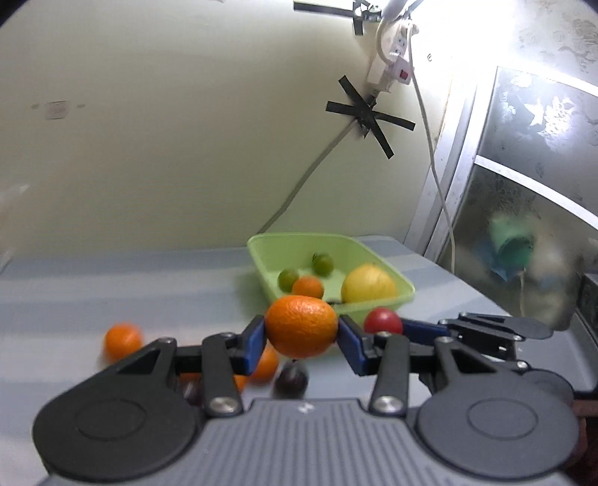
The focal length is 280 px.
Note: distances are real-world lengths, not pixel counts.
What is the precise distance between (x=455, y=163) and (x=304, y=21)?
0.49m

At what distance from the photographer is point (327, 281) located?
0.41 meters

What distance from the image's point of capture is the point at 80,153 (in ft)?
0.87

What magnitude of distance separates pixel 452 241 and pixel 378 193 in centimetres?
18.9

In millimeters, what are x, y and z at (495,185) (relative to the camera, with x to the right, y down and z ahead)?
(449, -171, 537)

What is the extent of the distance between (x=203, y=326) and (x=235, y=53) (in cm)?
36.4

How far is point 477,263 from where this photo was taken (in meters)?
0.61

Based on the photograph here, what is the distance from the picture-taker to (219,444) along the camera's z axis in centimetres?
4.5

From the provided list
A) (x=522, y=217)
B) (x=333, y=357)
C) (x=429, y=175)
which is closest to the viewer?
(x=333, y=357)

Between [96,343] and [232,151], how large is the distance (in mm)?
318

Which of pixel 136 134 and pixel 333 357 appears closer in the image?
pixel 333 357

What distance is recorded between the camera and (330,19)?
334mm

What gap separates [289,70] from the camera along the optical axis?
0.36 m

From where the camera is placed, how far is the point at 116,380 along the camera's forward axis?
59mm

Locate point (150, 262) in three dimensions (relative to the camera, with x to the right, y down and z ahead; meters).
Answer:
(-0.228, 0.007, 0.364)

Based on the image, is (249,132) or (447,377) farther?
(249,132)

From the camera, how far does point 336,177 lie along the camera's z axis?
50.9 centimetres

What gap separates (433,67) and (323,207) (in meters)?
0.43

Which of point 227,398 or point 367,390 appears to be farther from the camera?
point 367,390

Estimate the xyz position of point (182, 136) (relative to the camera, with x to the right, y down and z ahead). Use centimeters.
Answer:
(-17.4, -17.0, 33.9)

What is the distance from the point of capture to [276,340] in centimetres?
13.6

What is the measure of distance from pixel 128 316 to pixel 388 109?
1.822ft

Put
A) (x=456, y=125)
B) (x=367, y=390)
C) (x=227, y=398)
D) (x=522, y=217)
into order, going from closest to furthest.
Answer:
(x=227, y=398), (x=367, y=390), (x=522, y=217), (x=456, y=125)
